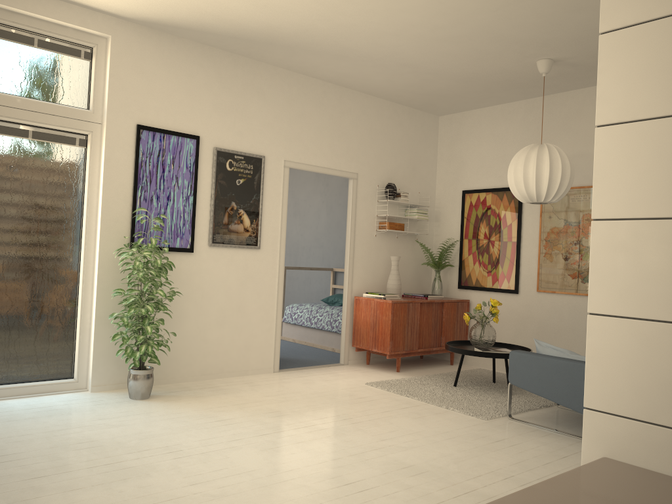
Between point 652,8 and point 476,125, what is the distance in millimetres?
6315

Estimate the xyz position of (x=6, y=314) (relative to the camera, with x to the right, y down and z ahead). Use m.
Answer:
(-2.36, 0.48, 4.17)

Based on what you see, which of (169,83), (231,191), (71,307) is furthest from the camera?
(231,191)

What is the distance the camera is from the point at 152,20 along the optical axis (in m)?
4.55

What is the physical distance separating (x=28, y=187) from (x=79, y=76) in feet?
3.08

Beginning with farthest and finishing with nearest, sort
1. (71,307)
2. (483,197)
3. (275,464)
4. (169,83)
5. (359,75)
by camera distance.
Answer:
(483,197)
(359,75)
(169,83)
(71,307)
(275,464)

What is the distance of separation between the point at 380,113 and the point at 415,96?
1.40 ft

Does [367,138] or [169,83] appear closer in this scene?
[169,83]

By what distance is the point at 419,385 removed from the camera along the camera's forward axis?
17.0 feet

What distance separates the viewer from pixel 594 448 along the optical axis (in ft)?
1.91

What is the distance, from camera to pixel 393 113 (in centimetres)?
653

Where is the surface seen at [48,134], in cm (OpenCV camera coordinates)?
(-214, -84, 433)

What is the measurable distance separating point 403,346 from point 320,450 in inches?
103

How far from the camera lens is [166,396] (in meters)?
4.45

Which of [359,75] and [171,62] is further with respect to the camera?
[359,75]

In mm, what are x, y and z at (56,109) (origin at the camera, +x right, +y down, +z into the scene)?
(-2077, -1030, 4328)

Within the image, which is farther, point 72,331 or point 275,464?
point 72,331

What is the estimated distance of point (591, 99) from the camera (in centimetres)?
563

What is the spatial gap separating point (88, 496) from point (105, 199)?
8.21ft

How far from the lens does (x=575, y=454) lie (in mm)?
3532

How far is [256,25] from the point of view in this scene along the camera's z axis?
14.9 ft

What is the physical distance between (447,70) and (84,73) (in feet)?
10.2

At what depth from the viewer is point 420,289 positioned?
6.89m
